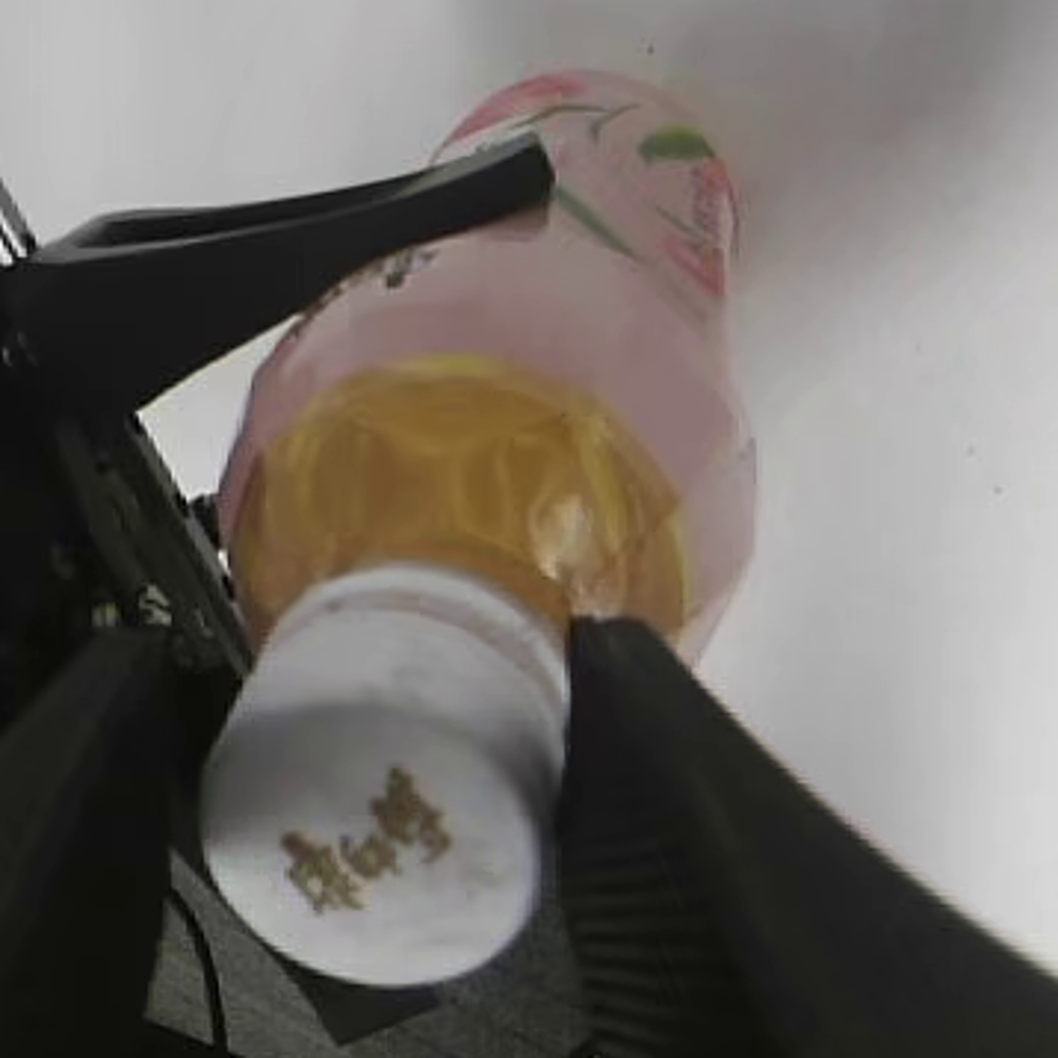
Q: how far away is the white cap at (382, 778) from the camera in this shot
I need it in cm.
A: Approximately 11.3cm.
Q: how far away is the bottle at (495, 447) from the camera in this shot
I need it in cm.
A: Approximately 14.3cm.
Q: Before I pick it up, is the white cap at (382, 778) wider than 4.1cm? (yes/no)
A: no
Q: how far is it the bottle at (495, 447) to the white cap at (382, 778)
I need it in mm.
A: Roughly 41mm.
